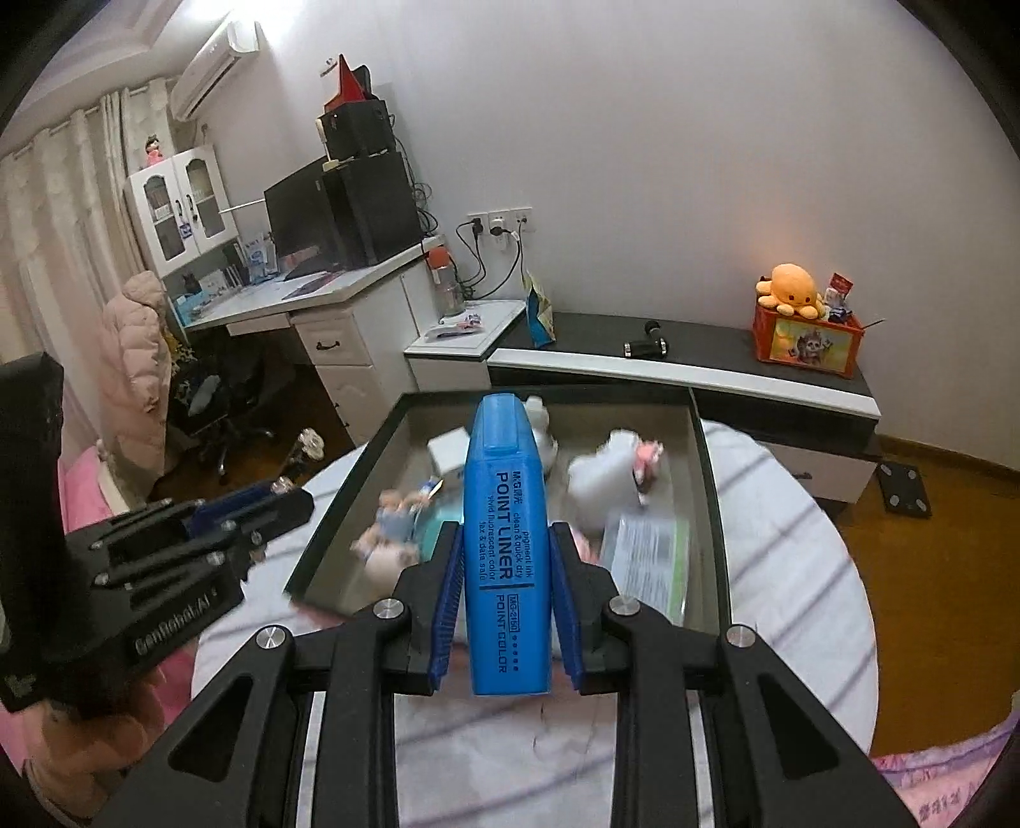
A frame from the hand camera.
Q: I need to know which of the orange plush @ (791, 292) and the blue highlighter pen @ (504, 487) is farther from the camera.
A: orange plush
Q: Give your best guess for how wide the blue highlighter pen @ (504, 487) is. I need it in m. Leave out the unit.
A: 0.023
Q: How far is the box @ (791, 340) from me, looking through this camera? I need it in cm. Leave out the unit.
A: 83.5
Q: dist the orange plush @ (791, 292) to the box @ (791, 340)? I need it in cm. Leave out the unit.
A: 13.8
